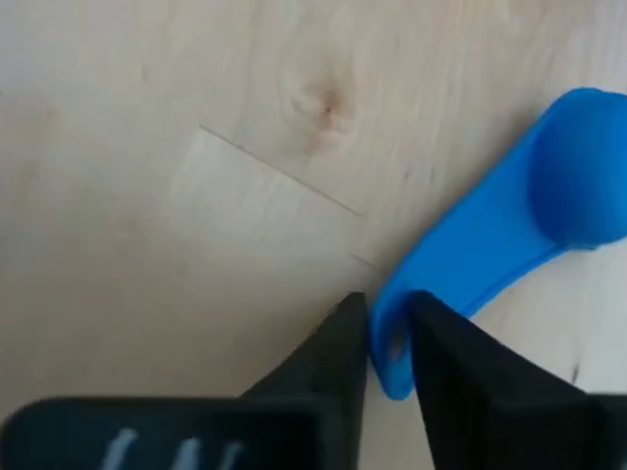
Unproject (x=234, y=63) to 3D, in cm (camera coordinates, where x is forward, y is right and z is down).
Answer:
(8.7, -1.6, -3.5)

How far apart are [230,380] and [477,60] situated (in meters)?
0.106

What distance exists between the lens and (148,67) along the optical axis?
0.080 meters

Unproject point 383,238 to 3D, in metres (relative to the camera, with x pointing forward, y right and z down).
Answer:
(0.106, 0.018, 0.001)

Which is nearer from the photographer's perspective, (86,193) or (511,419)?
(511,419)

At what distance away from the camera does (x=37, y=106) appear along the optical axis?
0.239 feet

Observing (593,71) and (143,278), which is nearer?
(143,278)

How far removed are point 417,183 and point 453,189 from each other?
0.52 inches

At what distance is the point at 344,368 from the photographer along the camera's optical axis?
0.215 ft

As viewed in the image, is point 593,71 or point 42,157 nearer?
point 42,157

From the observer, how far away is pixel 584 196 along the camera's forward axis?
4.08 inches

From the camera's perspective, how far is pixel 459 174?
116 millimetres

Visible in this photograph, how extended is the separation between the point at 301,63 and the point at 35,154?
2.12 inches

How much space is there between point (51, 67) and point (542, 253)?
123 millimetres

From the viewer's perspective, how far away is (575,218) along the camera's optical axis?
0.108m

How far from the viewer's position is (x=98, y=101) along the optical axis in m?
0.077

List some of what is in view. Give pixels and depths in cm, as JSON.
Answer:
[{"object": "light blue cup", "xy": [534, 216], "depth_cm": 11.3}]

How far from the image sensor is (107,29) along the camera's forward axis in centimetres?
7.7
